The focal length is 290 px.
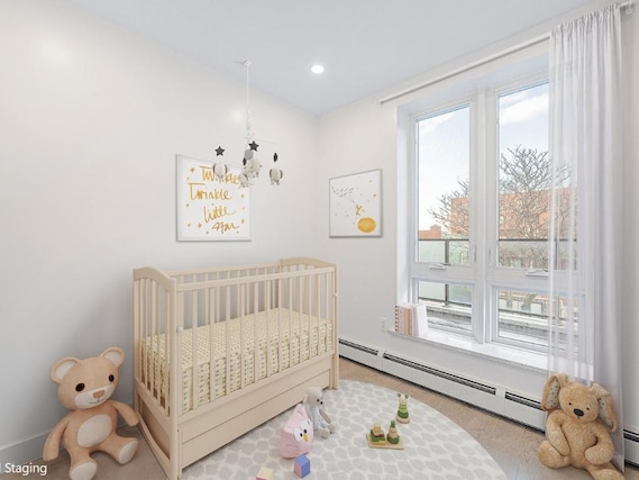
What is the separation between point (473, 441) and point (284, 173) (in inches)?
103

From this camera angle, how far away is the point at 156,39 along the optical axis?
208 cm

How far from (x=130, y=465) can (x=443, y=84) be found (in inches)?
130

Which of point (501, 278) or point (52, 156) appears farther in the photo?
point (501, 278)

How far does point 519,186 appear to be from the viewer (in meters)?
2.24

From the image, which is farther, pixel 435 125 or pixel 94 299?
pixel 435 125

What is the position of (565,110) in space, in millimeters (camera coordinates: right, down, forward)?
(1468, -772, 1771)

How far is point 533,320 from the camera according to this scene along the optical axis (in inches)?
86.6

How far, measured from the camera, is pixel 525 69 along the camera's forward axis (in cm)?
210

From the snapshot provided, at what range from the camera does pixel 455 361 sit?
2.33 m

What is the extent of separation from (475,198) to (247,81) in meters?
2.17

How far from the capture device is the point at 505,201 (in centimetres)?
230

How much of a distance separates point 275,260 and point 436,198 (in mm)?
1634

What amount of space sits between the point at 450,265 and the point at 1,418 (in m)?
3.12

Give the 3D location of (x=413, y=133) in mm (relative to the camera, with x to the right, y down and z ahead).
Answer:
(907, -1028, 2835)

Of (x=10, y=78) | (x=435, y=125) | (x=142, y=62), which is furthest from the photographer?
(x=435, y=125)

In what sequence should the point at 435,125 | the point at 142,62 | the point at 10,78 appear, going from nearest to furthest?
1. the point at 10,78
2. the point at 142,62
3. the point at 435,125

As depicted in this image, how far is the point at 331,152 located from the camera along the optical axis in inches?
127

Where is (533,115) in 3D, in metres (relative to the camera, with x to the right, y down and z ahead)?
(1.58, -0.92, 2.18)

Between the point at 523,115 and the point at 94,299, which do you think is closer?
the point at 94,299

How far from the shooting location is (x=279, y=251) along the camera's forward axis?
2.97 meters

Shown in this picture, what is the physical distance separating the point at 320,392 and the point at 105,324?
57.5 inches

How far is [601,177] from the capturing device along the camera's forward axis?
65.6 inches
